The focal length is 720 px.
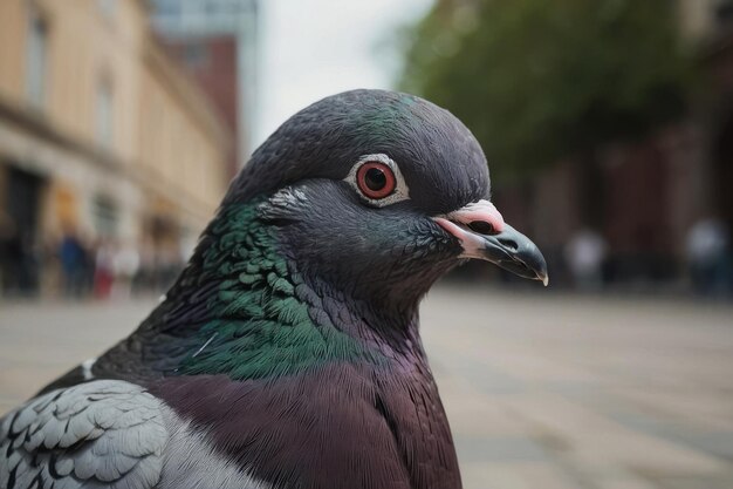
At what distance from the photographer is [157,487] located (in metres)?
1.10

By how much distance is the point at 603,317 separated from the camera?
35.3ft

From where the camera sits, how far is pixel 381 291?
1309 mm

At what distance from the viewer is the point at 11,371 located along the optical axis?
169 inches

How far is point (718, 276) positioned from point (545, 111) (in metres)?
5.48

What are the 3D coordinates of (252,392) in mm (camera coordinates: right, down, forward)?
(-182, 236, 1146)

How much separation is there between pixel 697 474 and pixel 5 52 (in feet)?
52.0

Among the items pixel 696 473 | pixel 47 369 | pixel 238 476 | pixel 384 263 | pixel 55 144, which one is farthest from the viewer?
pixel 55 144

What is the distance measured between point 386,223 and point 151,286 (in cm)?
1972

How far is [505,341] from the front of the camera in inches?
289

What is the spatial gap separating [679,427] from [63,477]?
3085 millimetres

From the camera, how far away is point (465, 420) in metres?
3.50

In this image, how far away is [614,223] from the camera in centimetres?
2358

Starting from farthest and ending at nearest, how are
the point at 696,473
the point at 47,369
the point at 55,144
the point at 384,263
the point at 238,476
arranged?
1. the point at 55,144
2. the point at 47,369
3. the point at 696,473
4. the point at 384,263
5. the point at 238,476

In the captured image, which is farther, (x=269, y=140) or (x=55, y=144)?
(x=55, y=144)

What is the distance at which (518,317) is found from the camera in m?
11.3

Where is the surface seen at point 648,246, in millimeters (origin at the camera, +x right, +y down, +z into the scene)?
(8440, 70, 21500)

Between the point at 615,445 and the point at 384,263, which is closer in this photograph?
the point at 384,263

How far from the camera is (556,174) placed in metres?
28.4

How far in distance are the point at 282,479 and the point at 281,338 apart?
231 millimetres

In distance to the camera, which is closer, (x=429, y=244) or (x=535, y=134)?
(x=429, y=244)

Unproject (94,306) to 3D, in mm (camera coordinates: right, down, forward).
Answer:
(-5004, 1141, 13188)

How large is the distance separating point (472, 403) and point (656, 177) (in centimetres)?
1894
